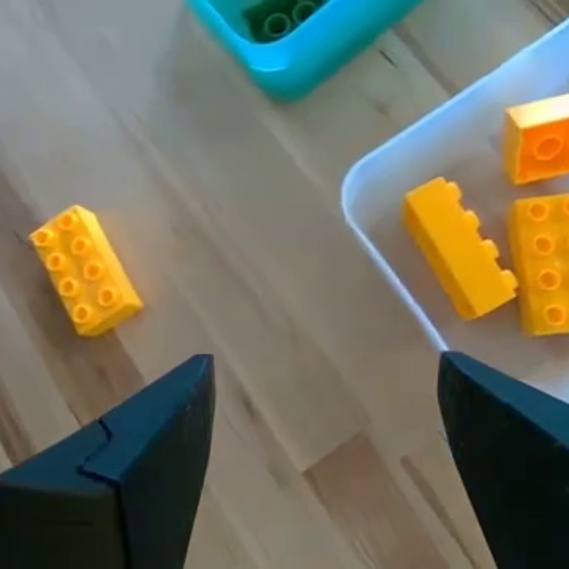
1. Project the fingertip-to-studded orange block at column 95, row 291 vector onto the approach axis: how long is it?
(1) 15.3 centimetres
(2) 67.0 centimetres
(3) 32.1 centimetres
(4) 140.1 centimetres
1
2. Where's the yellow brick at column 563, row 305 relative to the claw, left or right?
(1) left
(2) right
2
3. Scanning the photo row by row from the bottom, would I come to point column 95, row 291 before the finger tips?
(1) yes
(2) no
2
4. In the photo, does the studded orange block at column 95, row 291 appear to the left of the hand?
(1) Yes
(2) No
1
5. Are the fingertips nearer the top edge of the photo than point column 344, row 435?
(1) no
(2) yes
2
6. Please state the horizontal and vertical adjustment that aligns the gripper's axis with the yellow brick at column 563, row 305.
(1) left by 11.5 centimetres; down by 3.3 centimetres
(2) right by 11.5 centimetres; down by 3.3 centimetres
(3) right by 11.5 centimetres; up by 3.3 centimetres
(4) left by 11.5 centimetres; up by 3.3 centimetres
2
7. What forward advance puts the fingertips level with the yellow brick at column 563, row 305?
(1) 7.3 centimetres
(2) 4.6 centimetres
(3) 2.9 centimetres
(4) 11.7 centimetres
4
